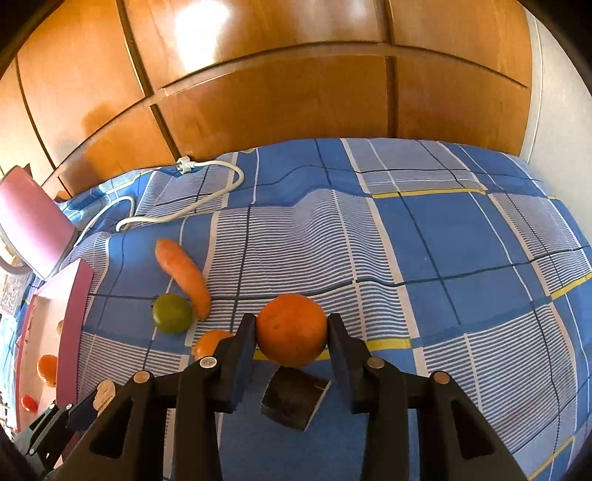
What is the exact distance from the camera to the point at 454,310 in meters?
0.13

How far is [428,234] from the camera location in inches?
7.16

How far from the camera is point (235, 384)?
0.07 m

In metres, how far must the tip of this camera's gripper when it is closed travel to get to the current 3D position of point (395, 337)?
0.07

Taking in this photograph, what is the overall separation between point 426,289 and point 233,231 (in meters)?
0.18

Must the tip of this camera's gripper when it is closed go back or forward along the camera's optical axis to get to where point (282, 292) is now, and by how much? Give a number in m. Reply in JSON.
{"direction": "forward", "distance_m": 0.046}

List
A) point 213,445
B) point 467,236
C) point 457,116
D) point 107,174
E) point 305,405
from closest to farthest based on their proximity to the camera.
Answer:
point 213,445 → point 305,405 → point 467,236 → point 457,116 → point 107,174

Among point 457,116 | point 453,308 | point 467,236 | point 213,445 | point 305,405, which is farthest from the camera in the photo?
point 457,116

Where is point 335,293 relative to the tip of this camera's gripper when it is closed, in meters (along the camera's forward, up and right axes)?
(0.030, 0.011, 0.031)

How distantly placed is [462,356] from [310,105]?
1.208ft

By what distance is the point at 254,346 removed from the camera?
0.352 ft

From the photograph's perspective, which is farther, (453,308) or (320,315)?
(453,308)

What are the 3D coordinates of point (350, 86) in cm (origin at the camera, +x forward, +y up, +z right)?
(26.8, 26.5, 9.2)

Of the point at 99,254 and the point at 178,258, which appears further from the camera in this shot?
the point at 99,254

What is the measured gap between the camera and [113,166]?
34.5 cm

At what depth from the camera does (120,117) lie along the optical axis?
274mm

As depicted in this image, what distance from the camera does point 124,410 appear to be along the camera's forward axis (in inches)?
1.85

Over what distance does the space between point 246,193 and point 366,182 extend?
0.14m

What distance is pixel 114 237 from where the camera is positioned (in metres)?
0.24

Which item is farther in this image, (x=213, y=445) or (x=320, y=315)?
(x=320, y=315)

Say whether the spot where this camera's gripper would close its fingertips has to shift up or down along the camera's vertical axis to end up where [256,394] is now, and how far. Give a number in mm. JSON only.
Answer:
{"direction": "down", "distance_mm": 51}

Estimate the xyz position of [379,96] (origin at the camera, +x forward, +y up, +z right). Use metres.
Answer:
(0.276, 0.259, 0.141)

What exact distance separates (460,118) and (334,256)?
0.39 metres

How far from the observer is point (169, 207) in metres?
0.28

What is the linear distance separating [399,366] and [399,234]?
0.383ft

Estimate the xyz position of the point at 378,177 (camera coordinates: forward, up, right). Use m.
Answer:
(0.243, 0.096, 0.104)

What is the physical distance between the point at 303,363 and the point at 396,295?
0.09m
